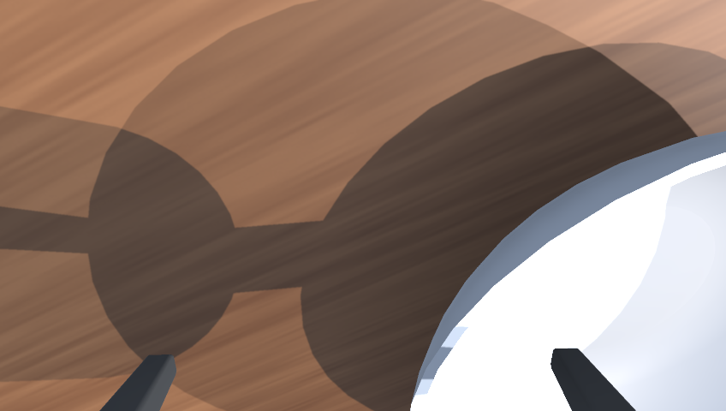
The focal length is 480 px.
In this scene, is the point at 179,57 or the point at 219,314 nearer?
the point at 179,57

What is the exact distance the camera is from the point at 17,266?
0.131m

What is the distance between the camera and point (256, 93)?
0.112m

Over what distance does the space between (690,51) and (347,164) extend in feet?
0.296

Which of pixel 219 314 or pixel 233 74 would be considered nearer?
pixel 233 74

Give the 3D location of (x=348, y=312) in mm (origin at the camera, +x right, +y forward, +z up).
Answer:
(-5, 158, -35)

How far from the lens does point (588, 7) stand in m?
0.110

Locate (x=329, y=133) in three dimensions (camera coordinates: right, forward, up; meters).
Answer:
(-0.008, 0.120, 0.018)

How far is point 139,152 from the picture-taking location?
0.383 ft

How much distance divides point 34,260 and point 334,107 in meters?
0.092

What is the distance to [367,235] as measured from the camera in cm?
14.1

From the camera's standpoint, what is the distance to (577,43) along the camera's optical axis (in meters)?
0.115

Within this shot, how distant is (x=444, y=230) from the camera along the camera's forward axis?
143mm

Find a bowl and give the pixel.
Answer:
[598,294]

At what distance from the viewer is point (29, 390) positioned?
0.527 ft

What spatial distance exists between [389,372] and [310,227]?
0.075 meters

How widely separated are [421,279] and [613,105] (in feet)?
0.242

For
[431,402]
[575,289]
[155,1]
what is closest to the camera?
[155,1]
